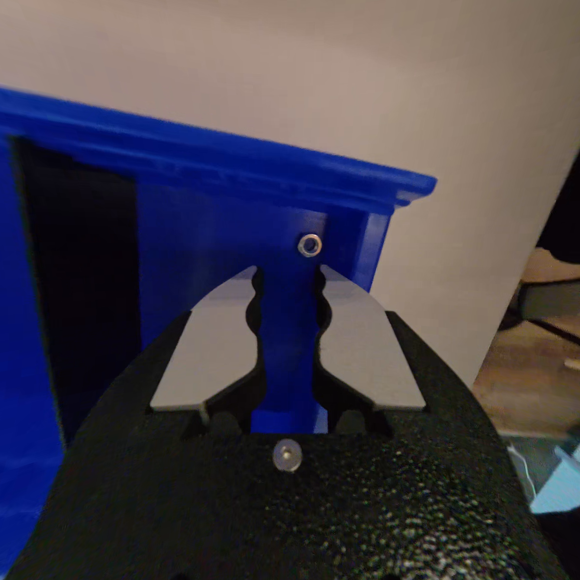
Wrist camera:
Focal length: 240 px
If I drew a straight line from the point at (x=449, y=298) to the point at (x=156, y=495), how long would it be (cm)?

22.8 centimetres

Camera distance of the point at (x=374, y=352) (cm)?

7.9 centimetres

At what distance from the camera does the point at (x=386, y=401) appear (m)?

0.064 metres

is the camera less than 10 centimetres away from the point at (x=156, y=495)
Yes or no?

yes

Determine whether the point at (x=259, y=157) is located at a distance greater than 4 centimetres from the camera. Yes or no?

yes

